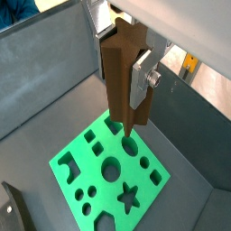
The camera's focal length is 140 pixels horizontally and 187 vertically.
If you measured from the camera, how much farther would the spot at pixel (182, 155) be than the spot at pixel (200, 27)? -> About 382 mm.
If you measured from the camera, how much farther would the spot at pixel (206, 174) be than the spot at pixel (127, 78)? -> About 287 mm.
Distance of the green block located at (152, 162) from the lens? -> About 381 mm.
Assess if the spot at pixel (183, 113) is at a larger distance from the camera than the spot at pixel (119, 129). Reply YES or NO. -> NO.
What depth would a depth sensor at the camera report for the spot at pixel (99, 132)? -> About 418 mm.
